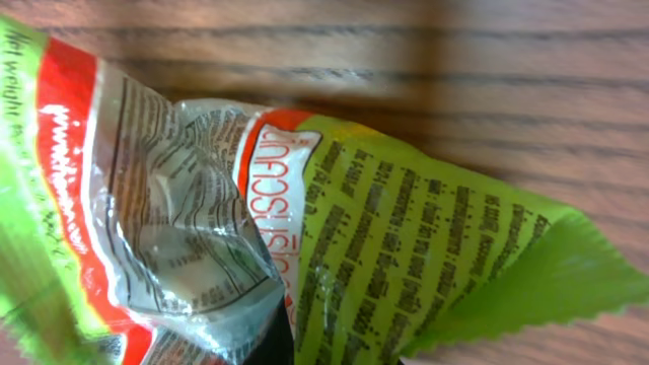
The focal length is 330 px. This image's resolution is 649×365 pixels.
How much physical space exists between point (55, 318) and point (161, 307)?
0.098 ft

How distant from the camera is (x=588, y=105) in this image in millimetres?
80

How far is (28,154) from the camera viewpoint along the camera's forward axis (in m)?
0.066

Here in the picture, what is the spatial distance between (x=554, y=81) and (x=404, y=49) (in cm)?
3.7

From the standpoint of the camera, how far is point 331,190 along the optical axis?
0.246 feet

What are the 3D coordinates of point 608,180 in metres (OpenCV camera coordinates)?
(0.075, 0.000, 0.085)

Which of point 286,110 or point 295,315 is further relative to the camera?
point 286,110

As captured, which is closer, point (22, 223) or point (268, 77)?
point (22, 223)

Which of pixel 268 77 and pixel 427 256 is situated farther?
pixel 268 77

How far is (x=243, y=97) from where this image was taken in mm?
97

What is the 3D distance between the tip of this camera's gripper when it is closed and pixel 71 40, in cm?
11.0

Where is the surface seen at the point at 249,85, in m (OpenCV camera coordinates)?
(-0.021, -0.028, 0.095)

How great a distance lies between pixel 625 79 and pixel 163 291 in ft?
0.384

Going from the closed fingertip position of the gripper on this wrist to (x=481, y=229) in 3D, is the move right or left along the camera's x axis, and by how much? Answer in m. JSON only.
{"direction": "right", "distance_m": 0.036}

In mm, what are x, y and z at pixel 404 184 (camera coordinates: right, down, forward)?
(20, 1, 78)

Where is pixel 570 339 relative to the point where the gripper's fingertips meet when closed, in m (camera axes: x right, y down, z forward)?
(0.081, 0.017, 0.011)

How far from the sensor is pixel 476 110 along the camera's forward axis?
0.280ft

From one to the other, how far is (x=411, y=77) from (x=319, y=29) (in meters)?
0.027

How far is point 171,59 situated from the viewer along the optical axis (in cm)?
9.7

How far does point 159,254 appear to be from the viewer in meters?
0.075

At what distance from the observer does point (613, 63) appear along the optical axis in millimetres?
76

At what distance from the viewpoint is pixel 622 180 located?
0.278 feet

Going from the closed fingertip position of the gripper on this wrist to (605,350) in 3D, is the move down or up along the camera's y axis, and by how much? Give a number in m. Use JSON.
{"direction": "down", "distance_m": 0.019}

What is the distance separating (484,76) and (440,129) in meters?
0.016

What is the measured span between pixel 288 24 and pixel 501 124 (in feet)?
0.202
